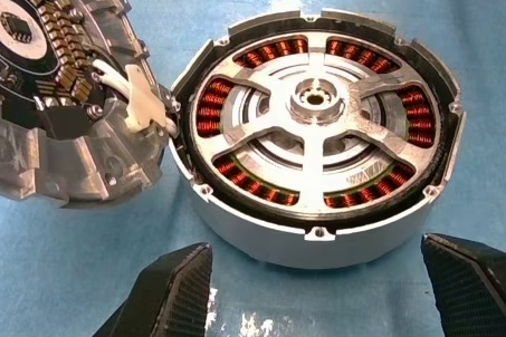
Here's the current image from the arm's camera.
The real width of the spoked rotor is roughly 3.2 in.
The range from the camera to the spoked rotor is 5.0 in.
